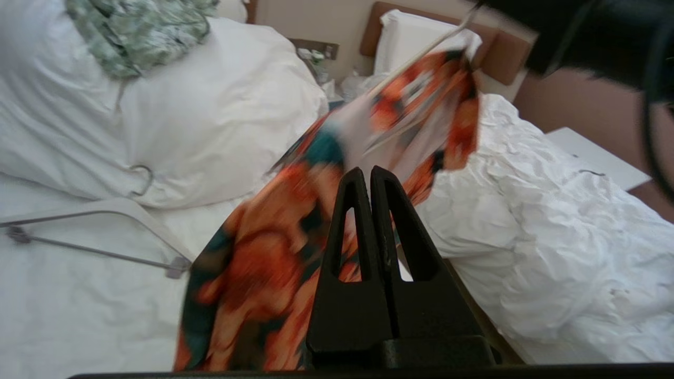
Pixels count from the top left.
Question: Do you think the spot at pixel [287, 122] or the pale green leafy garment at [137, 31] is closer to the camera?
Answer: The pale green leafy garment at [137, 31]

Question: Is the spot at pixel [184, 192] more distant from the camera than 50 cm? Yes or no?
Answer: Yes

